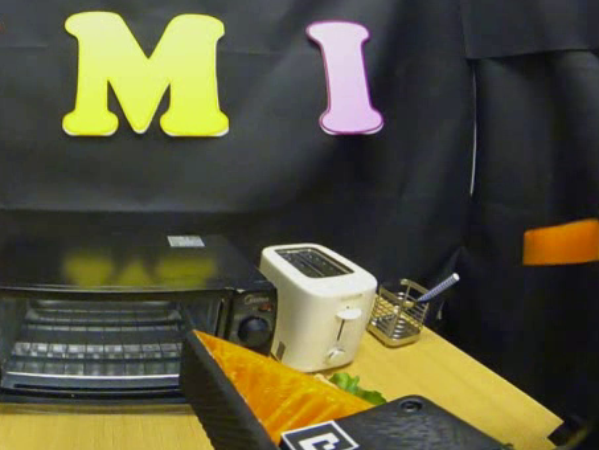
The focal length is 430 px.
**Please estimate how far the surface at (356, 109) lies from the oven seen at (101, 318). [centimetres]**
73 centimetres.

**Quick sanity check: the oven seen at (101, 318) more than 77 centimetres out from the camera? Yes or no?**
No.

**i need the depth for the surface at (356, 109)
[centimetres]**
95 centimetres.

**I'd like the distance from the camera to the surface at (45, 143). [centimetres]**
68 centimetres.

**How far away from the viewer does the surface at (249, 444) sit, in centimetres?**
9 centimetres.

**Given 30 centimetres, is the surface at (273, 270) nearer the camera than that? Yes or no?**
No.

